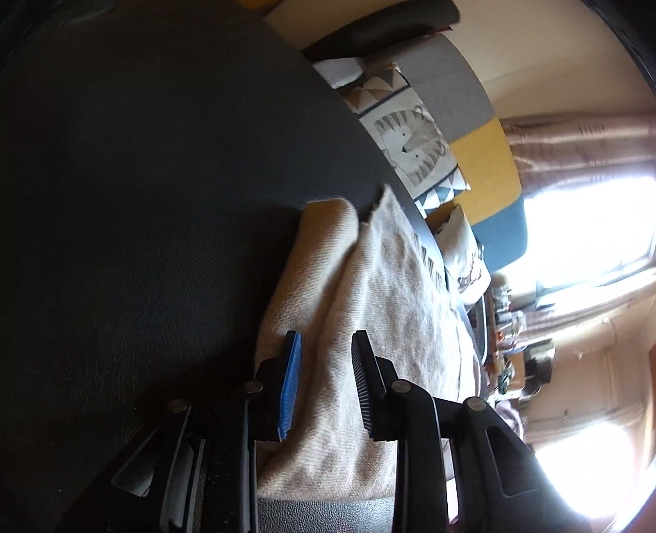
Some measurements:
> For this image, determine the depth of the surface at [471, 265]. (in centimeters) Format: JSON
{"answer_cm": 90.7}
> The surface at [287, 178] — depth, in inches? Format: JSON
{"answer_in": 6.7}
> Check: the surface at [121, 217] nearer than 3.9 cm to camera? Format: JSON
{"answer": false}
